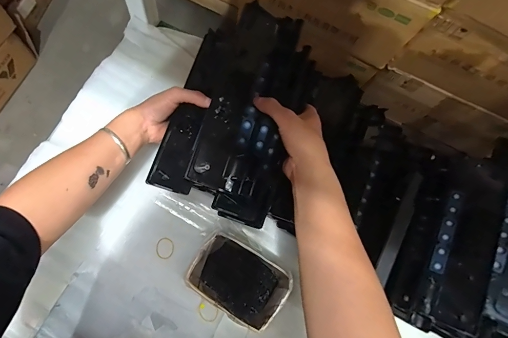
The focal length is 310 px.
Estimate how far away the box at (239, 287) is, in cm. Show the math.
Edge pixels: (198, 252), (281, 308)
Actual span ≈ 14.3 cm
Apparent span = √((281 - 198)² + (308 - 252)²) = 100 px
Distance = focal length · actual span / apparent span = 310 · 14.3 / 100 = 44.3 cm
